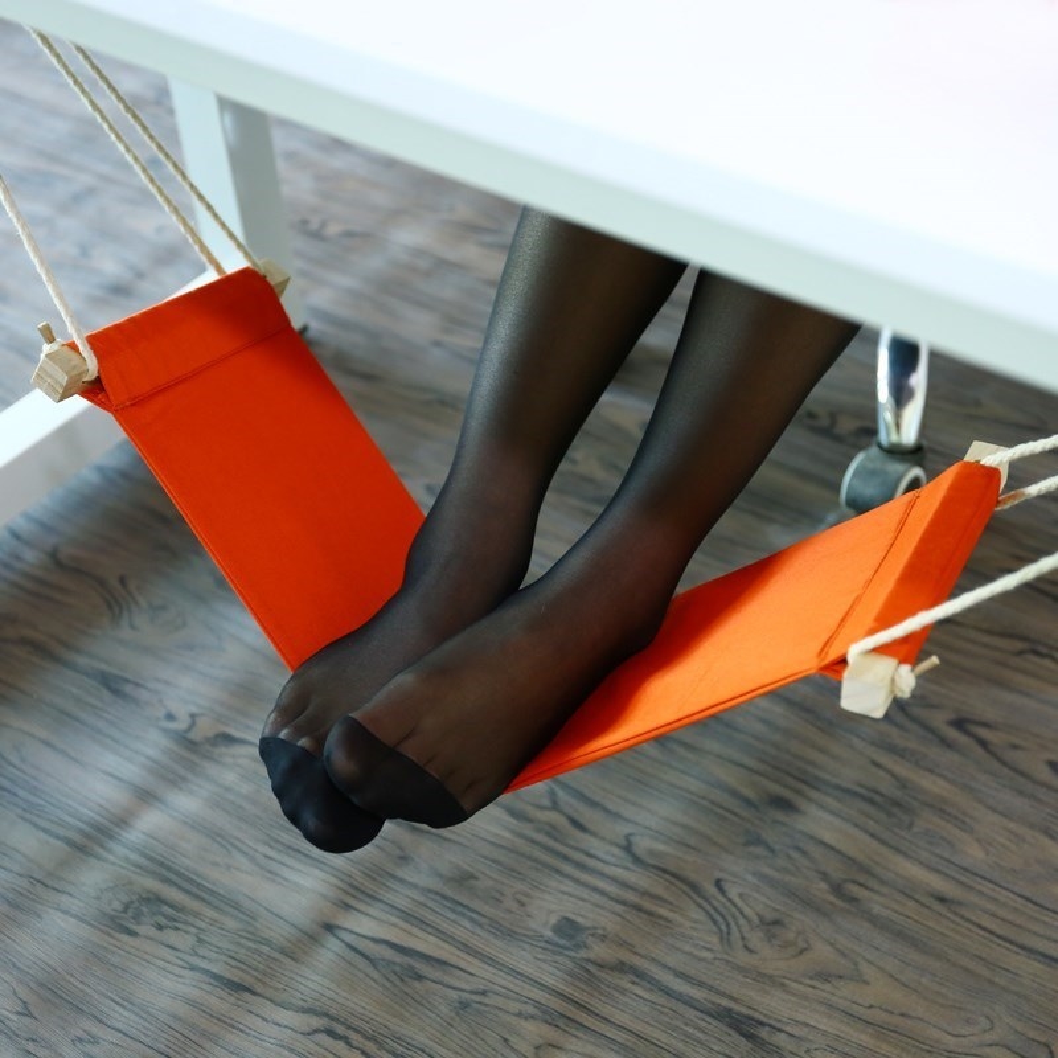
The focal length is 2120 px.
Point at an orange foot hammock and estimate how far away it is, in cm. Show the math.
Pixel: (366, 520)
Edges: (82, 394), (915, 652)
Size in the image = √((915 − 82)² + (652 − 394)²) = 872 px
Actual size ≈ 47.0 cm
Depth = focal length × actual size / size in the image = 2120 × 47.0 / 872 = 114.3 cm
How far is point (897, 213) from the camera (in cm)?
78.0
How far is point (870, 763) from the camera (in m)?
1.353
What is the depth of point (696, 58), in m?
0.854
